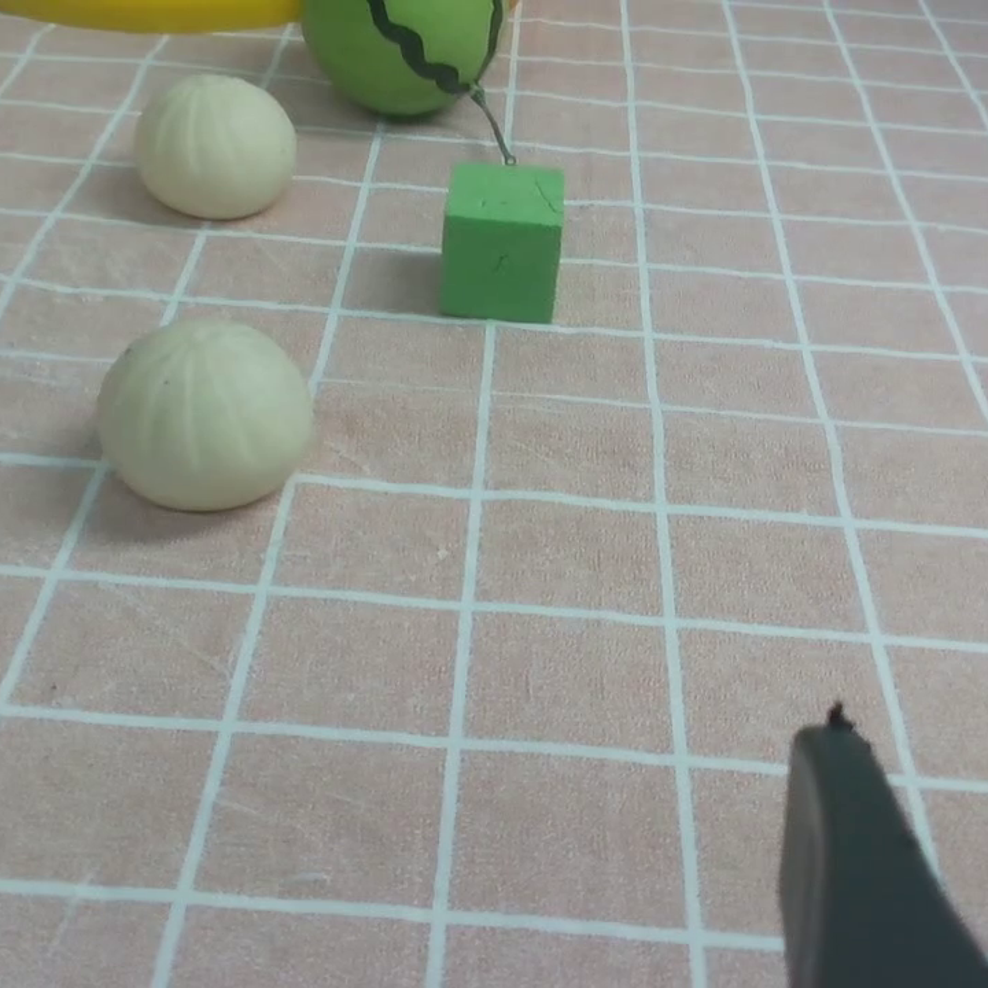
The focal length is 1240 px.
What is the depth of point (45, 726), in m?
0.27
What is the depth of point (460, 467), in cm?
34.2
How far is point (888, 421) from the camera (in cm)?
36.7
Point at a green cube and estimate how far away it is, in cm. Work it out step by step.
Location: (505, 196)
Edge pixels: (495, 318), (508, 165)
Span in the image = √((508 - 495)² + (318 - 165)²) = 154 px
Physical span ≈ 4.9 cm
Distance from the camera = focal length · physical span / span in the image = 1240 · 4.9 / 154 = 39.5 cm
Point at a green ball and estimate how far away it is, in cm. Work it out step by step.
Location: (402, 52)
Edge pixels: (314, 59), (491, 59)
Span in the image = 491 - 314 = 177 px
Physical span ≈ 6.7 cm
Distance from the camera = focal length · physical span / span in the image = 1240 · 6.7 / 177 = 46.9 cm
